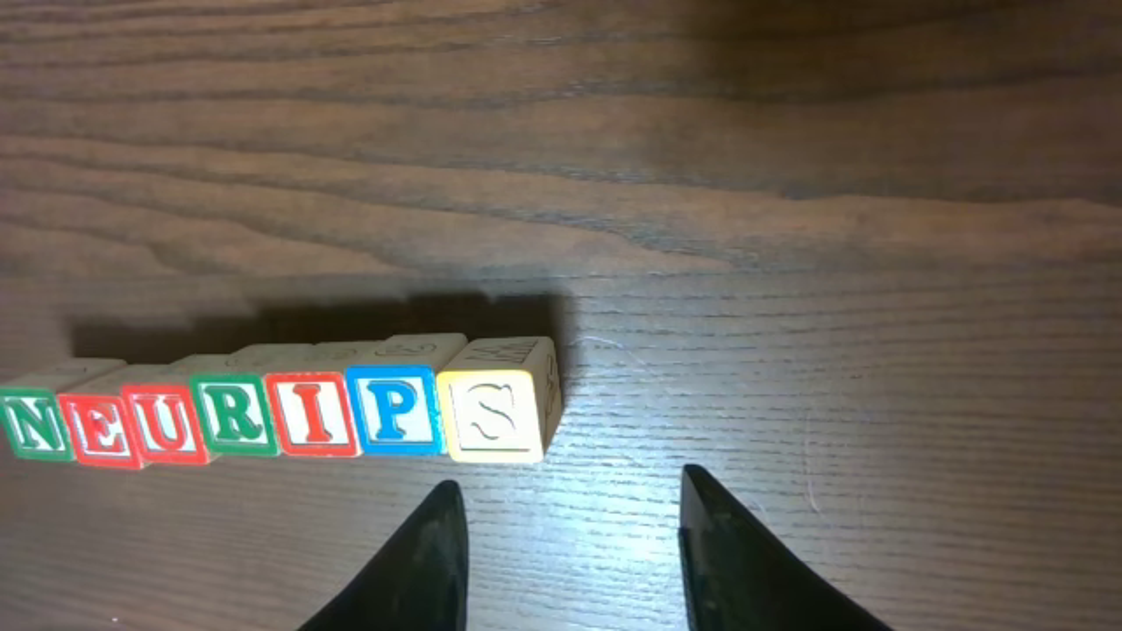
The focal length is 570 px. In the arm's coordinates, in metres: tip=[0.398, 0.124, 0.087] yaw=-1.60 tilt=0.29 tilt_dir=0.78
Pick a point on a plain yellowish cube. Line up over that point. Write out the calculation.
Plain yellowish cube: pixel (500, 379)
Spot straight below the gripper: (619, 354)
Gap right in the picture ≈ -0.031 m
Gap up in the picture ≈ -0.001 m
Picture right, in the arm's axes = (cos(yaw), sin(yaw)) = (cos(-1.60), sin(-1.60)) = (-0.029, -1.000)
Picture up, in the arm's axes = (-sin(yaw), cos(yaw)) = (1.000, -0.029)
Move = gap right × picture right + gap up × picture up = -0.031 × (-0.029, -1.000) + (-0.001) × (1.000, -0.029) = (0.000, 0.031) m
Goal = tip + move = (0.398, 0.124) + (0.000, 0.031) = (0.398, 0.155) m
Length of the move = √(0.000² + 0.031²) = 0.031 m
Lined up to begin with (within 0.02 m)? 0.031 ≥ 0.02, so no
